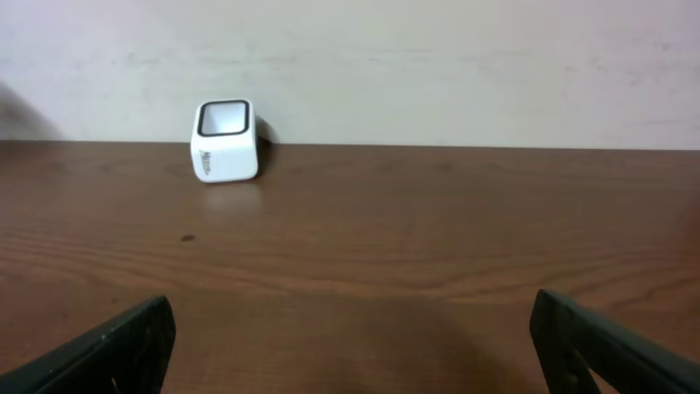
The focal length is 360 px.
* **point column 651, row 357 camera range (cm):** 6.0
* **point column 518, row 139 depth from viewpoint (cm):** 58.8
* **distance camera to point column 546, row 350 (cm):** 8.9
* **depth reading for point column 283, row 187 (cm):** 49.4
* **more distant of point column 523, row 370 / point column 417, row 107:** point column 417, row 107
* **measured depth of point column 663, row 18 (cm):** 48.0
